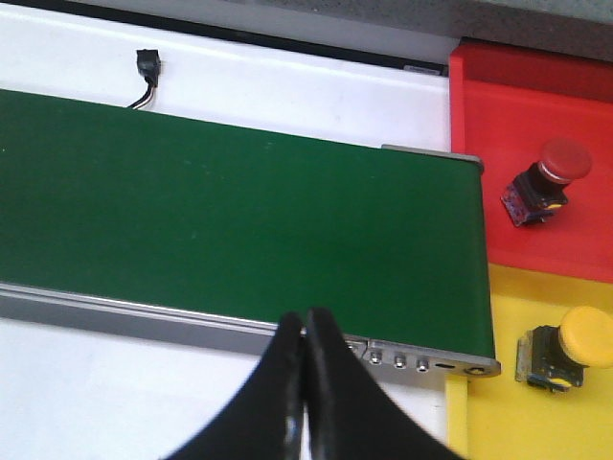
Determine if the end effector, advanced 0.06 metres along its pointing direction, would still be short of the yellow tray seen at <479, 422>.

yes

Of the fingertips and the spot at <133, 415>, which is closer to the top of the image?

The fingertips are nearer the top of the image than the spot at <133, 415>.

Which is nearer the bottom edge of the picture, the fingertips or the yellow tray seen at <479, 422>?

The yellow tray seen at <479, 422> is nearer the bottom of the picture than the fingertips.

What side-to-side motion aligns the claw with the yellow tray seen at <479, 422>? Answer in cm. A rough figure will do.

12 centimetres right, roughly.

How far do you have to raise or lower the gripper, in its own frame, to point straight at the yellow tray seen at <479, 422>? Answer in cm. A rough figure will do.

Move the gripper 17 centimetres down.

